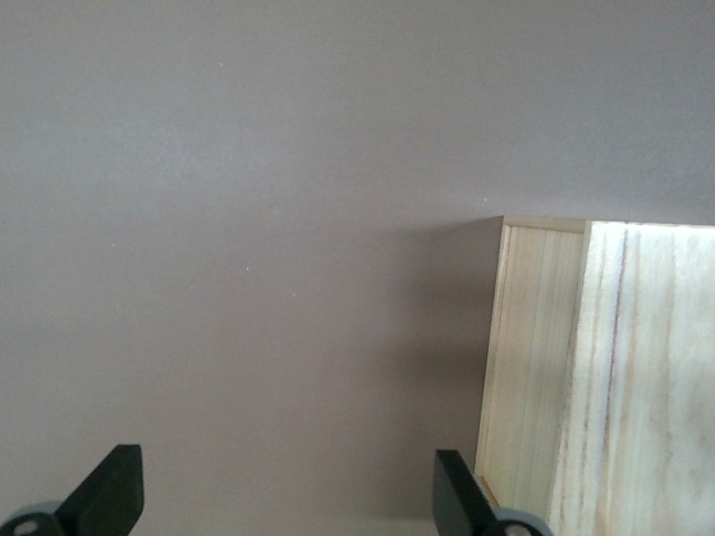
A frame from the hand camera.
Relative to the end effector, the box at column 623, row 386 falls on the right.
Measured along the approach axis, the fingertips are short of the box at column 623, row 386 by 24.3 cm.
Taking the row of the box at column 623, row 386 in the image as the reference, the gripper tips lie below it.
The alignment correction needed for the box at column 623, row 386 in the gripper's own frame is 26.3 cm to the right and 3.9 cm down.
